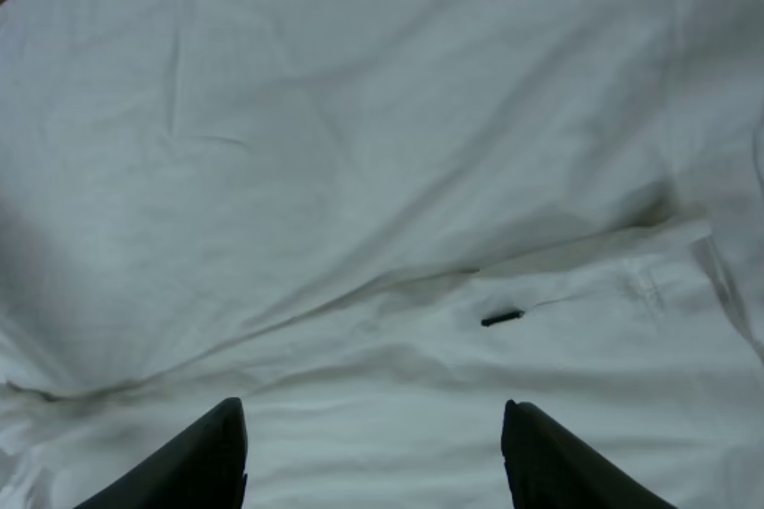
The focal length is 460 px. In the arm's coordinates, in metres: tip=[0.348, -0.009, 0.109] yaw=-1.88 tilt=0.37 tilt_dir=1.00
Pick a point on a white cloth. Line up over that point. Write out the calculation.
White cloth: pixel (242, 174)
Spot straight below the gripper: (482, 248)
Gap right in the picture ≈ -0.126 m
Gap up in the picture ≈ 0.024 m
Picture right, in the arm's axes = (cos(yaw), sin(yaw)) = (cos(-1.88), sin(-1.88)) = (-0.304, -0.953)
Picture up, in the arm's axes = (-sin(yaw), cos(yaw)) = (0.953, -0.304)
Move = gap right × picture right + gap up × picture up = -0.126 × (-0.304, -0.953) + 0.024 × (0.953, -0.304) = (0.061, 0.113) m
Target = tip + move = (0.348, -0.009) + (0.061, 0.113) = (0.409, 0.104) m
Distance to move = √(0.061² + 0.113²) = 0.128 m
Lined up before the move (within 0.02 m)? 0.128 ≥ 0.02, so no
